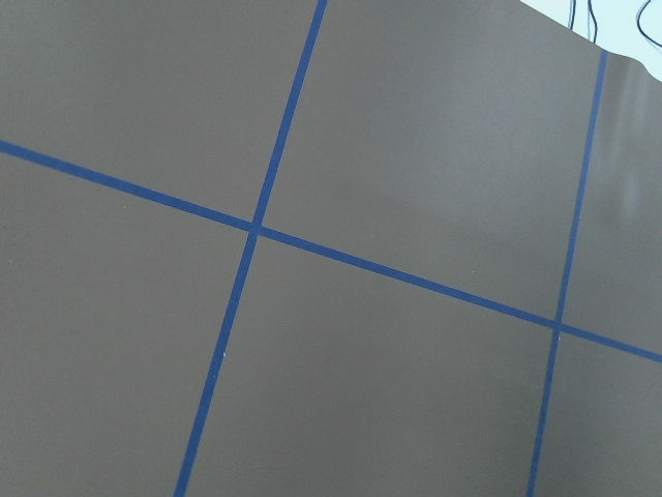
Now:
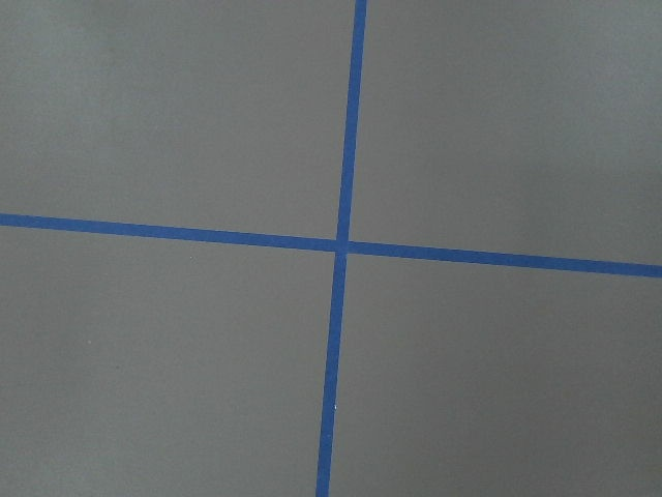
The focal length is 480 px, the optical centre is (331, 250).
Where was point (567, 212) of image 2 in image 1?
[417, 242]
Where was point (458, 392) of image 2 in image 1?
[318, 356]
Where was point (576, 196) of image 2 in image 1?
[426, 232]
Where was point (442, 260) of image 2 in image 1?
[327, 256]
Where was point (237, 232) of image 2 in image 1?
[170, 196]
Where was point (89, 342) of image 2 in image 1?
[9, 261]
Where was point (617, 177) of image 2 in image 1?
[453, 226]
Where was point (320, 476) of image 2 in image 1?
[199, 406]
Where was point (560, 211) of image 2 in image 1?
[413, 240]
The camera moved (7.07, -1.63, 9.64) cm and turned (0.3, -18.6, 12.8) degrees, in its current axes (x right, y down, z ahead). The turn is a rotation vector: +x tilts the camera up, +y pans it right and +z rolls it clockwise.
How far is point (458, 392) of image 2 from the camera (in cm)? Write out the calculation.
Same point in image 1: (318, 356)
Lens distortion: small
With the camera's turn undone = (318, 356) rotated by (-0.3, 18.6, -12.8) degrees = (503, 347)
Shift in x = 503 - 458 = 45 px
Pixels from centre = 503 - 331 = 172 px
Depth = (focal length * move right - pixels from centre * move ahead) / shift = (480 * 7.07 - 172 * 9.64) / 45 = (3393.6 - 1658.08) / 45 = 1735.52 / 45 = 38.6 cm
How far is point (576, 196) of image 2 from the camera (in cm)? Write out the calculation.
Same point in image 1: (426, 232)
Lens distortion: small
With the camera's turn undone = (426, 232) rotated by (-0.3, 18.6, -12.8) degrees = (597, 190)
Shift in x = 597 - 576 = 21 px
Pixels from centre = 597 - 331 = 266 px
Depth = (focal length * move right - pixels from centre * move ahead) / shift = (480 * 7.07 - 266 * 9.64) / 21 = (3393.6 - 2564.24) / 21 = 829.36 / 21 = 39.5 cm
